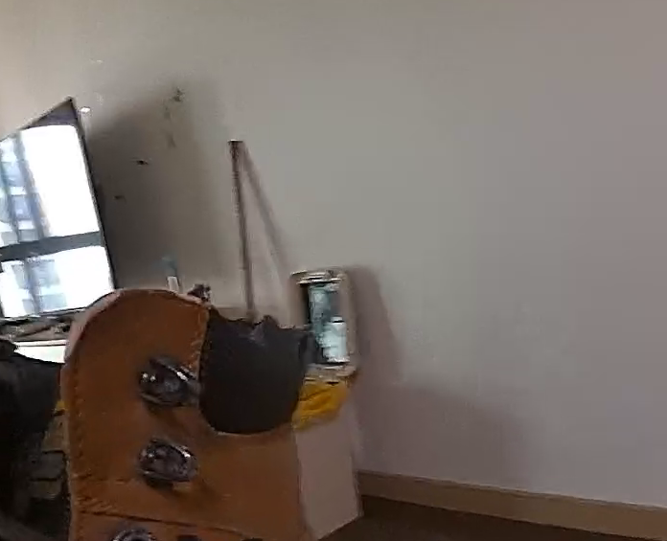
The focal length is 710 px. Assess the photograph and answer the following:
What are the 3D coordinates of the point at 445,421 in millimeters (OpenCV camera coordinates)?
(288, 373, 1763)

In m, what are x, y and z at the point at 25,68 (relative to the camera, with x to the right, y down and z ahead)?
(-1.210, -0.870, 2.645)

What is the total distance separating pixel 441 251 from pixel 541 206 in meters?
0.288

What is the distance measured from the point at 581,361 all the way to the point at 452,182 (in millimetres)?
491

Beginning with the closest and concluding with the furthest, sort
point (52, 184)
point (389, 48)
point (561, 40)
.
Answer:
point (561, 40)
point (389, 48)
point (52, 184)

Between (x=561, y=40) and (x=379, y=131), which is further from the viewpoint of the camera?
(x=379, y=131)

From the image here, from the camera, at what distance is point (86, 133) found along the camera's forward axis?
8.085 ft

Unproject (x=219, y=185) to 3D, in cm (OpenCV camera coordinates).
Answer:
(-33.0, -25.7, 209.1)

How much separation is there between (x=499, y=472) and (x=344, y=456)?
41.2cm

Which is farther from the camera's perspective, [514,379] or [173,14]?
[173,14]

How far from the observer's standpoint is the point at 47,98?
257.8cm

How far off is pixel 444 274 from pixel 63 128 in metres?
1.392

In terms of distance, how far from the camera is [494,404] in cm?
166.6

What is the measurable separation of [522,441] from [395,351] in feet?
1.319

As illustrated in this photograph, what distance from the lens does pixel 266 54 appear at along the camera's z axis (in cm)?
187.1

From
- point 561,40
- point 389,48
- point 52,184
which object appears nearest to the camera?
point 561,40

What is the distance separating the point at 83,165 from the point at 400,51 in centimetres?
118.1

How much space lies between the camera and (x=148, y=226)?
2356 millimetres

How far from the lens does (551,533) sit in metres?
1.590

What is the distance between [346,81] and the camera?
5.721 ft

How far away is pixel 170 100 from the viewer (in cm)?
214.9

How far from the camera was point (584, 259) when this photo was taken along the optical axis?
1.458 m

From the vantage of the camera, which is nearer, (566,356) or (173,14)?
(566,356)
